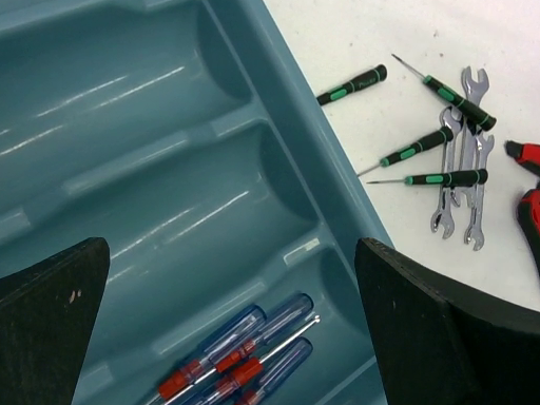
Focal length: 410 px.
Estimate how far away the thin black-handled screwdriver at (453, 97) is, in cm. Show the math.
Real size ~ 14.5 cm
Opposite edges: (392, 54), (491, 125)
Size in pixels = sqrt((491 - 392)**2 + (125 - 54)**2) = 122 px
Depth = focal length * real size / size in pixels = 410 * 14.5 / 122 = 48.7 cm
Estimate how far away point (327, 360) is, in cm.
36.3
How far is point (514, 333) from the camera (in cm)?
6.2
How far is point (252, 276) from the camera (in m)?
0.313
